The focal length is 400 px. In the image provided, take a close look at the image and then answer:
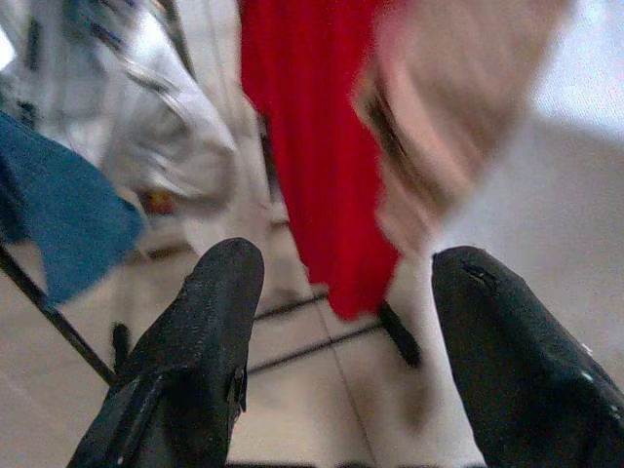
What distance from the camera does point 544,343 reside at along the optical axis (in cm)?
6.2

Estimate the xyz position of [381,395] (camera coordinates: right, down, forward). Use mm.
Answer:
(143, 352, 854)

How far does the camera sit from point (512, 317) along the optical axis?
68mm

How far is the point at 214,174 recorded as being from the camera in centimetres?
51.3

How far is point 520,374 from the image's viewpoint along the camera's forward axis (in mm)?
64

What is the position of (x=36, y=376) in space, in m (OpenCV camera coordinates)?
(-0.656, 0.338, 0.921)

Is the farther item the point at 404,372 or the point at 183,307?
the point at 404,372

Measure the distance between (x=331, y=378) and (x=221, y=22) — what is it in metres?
0.809

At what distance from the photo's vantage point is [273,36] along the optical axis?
0.569m

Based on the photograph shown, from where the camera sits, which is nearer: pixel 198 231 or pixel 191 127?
pixel 191 127

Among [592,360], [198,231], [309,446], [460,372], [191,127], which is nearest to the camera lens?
[592,360]

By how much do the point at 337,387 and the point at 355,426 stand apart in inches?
3.45

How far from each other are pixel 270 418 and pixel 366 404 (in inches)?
8.09

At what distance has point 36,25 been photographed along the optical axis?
47.4cm

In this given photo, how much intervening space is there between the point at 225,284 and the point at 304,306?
38.04 inches

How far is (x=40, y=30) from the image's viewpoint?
18.88 inches

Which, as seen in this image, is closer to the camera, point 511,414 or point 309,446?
point 511,414

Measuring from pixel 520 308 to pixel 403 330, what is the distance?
0.921 m

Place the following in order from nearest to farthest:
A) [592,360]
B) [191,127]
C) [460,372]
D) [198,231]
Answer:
[592,360] < [460,372] < [191,127] < [198,231]

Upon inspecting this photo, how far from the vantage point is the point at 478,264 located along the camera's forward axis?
8.4cm

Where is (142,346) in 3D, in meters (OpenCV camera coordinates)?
(-0.028, 0.018, 0.064)

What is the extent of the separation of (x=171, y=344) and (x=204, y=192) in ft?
1.644

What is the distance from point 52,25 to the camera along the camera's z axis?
49.1 cm
